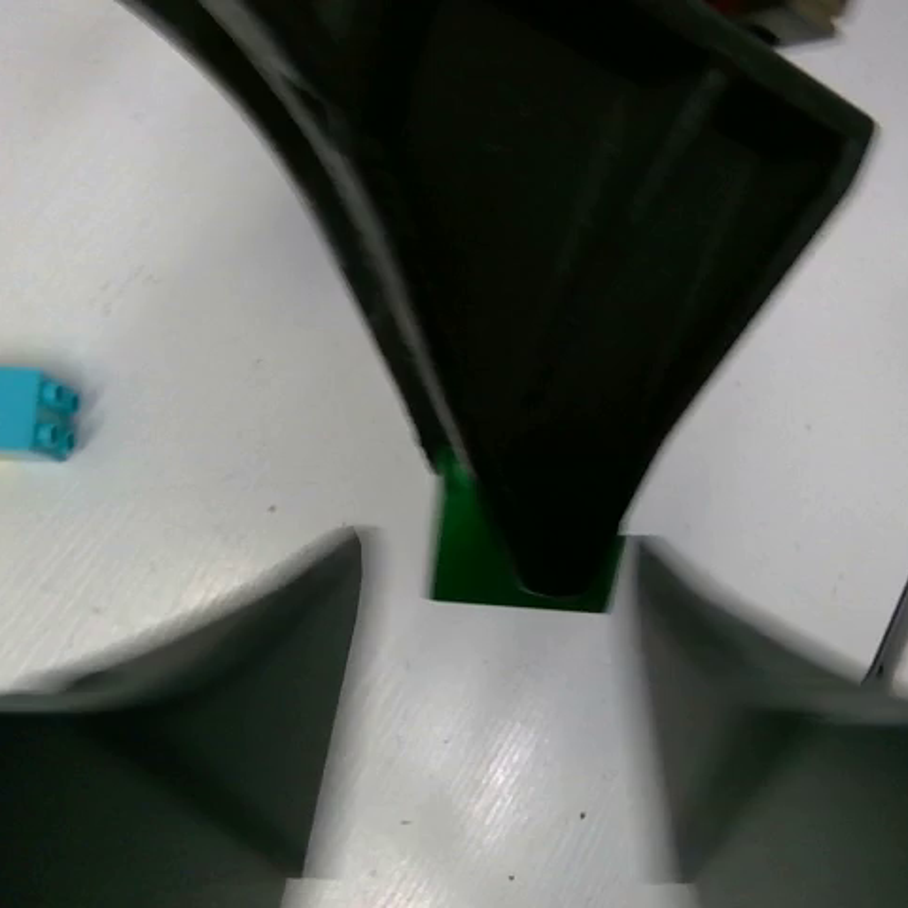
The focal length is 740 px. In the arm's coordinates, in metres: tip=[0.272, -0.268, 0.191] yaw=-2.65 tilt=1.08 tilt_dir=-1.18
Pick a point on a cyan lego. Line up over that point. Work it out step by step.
Cyan lego: pixel (17, 411)
Where the gripper would land: (495, 546)
Offset right in the picture ≈ -0.159 m
Offset up in the picture ≈ 0.055 m
Picture right, in the arm's axes = (cos(yaw), sin(yaw)) = (cos(-2.65), sin(-2.65)) = (-0.882, -0.472)
Picture up, in the arm's axes = (-sin(yaw), cos(yaw)) = (0.472, -0.882)
Move = offset right · picture right + offset up · picture up = -0.159 · (-0.882, -0.472) + 0.055 · (0.472, -0.882) = (0.166, 0.027) m
Target = tip + move = (0.272, -0.268) + (0.166, 0.027) = (0.438, -0.241) m
Distance to move = √(0.166² + 0.027²) = 0.168 m
Lined up before the move (within 0.02 m)? 0.168 ≥ 0.02, so no
